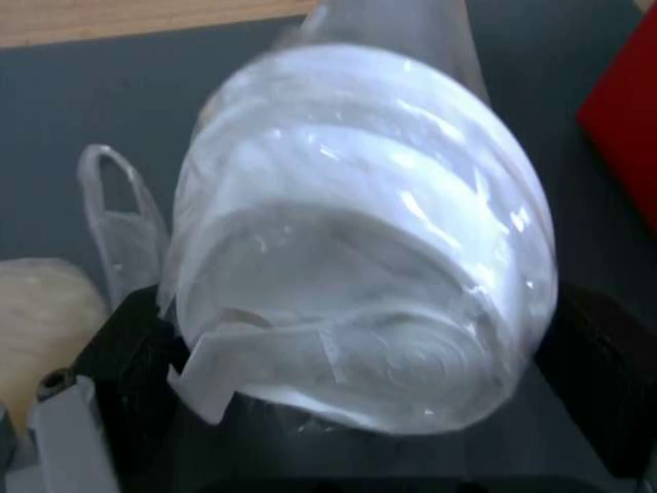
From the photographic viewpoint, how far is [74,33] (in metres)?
0.206

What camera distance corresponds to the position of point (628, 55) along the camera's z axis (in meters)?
0.147

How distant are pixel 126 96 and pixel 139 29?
4.8 cm

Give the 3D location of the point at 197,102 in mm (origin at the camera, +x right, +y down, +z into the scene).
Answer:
(-73, -60, 183)

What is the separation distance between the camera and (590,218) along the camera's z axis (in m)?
0.157

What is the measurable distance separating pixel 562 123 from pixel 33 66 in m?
0.301

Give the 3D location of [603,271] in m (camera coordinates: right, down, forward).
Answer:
(0.121, 0.008, 0.146)

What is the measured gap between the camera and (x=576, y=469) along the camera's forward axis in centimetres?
11.5

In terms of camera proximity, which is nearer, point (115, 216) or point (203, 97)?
point (115, 216)

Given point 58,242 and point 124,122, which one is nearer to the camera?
point 58,242

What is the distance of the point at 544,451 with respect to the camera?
0.383 ft

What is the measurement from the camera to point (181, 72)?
192mm

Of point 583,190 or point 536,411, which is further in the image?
point 583,190

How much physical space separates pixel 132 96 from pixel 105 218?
0.062m

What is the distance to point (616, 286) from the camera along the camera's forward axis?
0.143 metres

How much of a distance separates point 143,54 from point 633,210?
271 mm

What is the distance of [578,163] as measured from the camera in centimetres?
17.0
